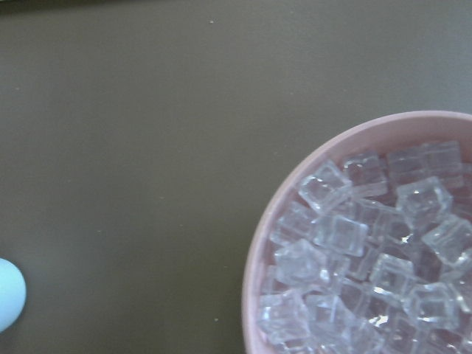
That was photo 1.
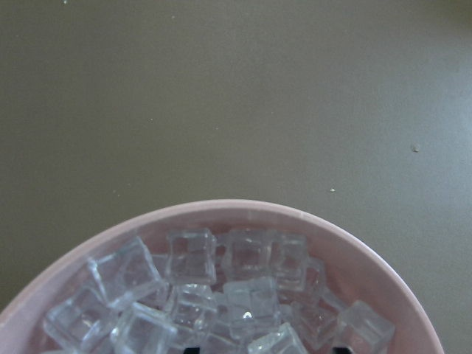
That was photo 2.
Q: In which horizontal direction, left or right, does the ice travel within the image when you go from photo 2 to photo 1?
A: right
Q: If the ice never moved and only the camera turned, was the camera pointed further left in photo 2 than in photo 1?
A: no
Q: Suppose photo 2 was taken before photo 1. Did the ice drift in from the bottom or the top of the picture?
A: the bottom
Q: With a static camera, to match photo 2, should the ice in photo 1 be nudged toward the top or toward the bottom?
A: toward the bottom
